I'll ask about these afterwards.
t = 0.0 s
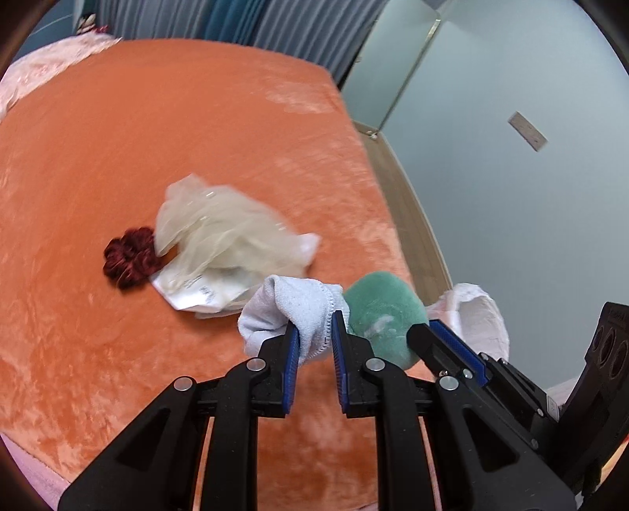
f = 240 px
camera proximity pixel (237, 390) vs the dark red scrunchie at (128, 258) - pixel (237, 390)
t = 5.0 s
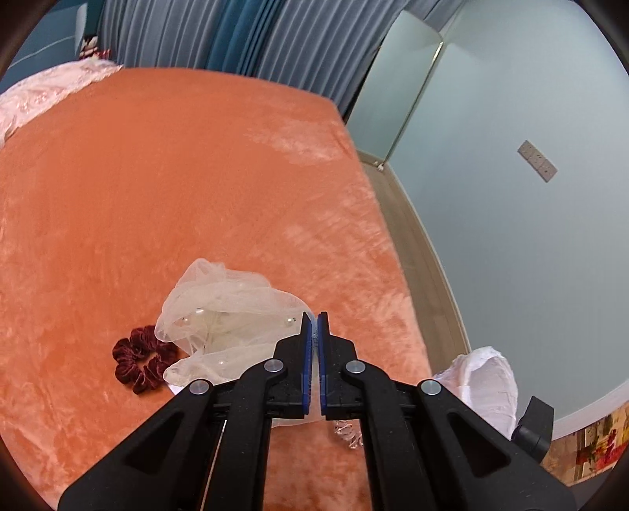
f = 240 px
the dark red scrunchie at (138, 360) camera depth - 0.205 m
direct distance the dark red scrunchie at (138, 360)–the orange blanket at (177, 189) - 0.317 m
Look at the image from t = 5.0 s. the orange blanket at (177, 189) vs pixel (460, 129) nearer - the orange blanket at (177, 189)
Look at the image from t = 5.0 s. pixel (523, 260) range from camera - 0.816 m
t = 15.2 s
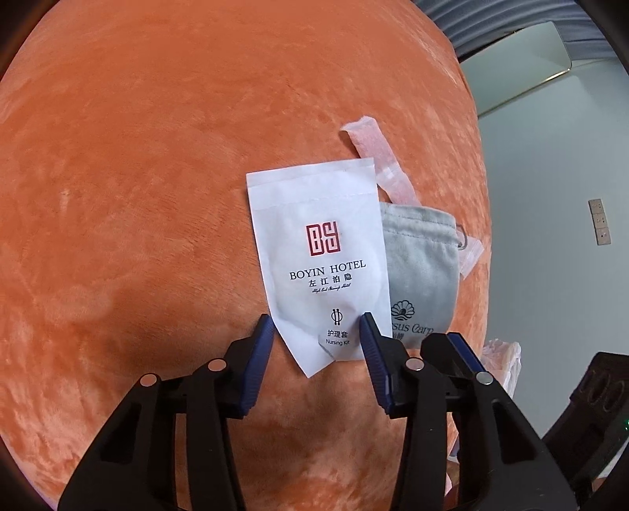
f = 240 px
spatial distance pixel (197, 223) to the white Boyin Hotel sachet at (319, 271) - 0.064 m
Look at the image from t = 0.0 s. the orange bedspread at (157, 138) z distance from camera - 0.355 m
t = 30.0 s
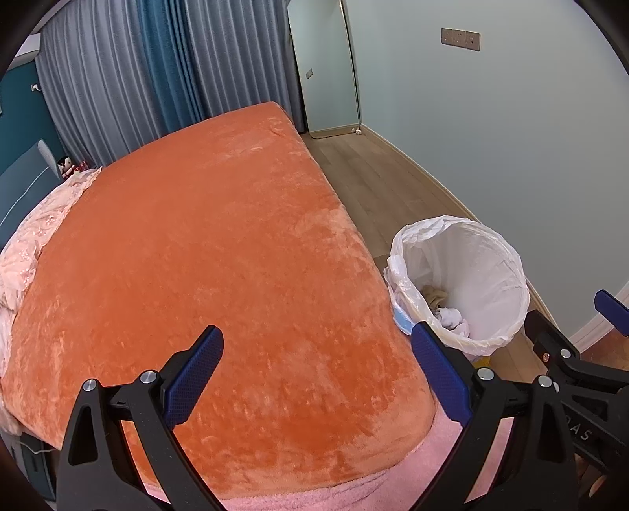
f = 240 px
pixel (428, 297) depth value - 0.502 m
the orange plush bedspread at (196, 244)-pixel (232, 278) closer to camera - pixel (232, 278)
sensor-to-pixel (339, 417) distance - 0.243 m
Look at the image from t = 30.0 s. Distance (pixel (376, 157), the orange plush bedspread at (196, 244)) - 1.530 m
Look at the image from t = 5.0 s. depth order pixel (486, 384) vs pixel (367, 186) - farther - pixel (367, 186)
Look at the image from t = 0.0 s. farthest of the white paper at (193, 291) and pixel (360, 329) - the white paper at (193, 291)
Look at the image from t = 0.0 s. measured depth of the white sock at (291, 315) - 0.111 m
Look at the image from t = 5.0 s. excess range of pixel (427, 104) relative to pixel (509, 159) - 0.632 m
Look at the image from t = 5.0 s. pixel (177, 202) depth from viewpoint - 0.378 m
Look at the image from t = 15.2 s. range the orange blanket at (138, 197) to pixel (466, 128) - 0.523 m
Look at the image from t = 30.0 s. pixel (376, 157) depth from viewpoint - 1.644 m
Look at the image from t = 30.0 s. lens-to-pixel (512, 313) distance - 0.295 m
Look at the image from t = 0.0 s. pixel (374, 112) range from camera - 1.870 m
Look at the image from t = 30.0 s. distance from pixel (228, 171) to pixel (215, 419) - 0.663 m
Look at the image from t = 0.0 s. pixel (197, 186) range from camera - 0.224 m
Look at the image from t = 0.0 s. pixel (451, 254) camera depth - 1.199 m
